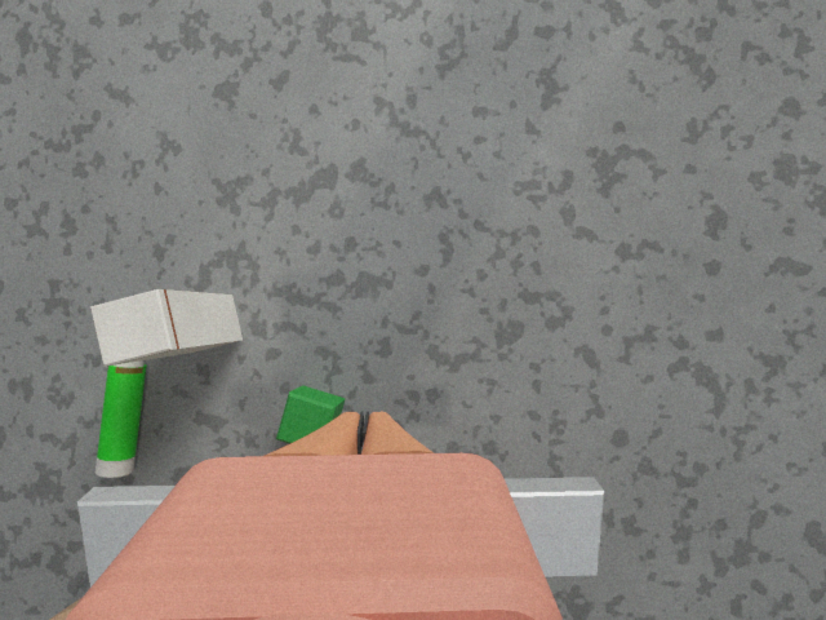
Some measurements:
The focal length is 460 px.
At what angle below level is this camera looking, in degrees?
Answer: 85 deg
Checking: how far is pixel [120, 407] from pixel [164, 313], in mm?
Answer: 91 mm
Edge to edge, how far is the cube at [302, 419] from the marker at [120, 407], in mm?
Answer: 85 mm
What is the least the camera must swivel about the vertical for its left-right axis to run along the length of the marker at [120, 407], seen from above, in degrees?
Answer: 83 deg
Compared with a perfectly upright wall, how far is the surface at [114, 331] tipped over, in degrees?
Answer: 90 deg
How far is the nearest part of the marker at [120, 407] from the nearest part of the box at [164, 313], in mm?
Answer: 20 mm
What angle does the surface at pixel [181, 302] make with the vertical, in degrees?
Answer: 0 deg
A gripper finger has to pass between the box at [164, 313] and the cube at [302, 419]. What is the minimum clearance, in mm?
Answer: 43 mm
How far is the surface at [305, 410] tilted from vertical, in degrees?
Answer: 90 deg
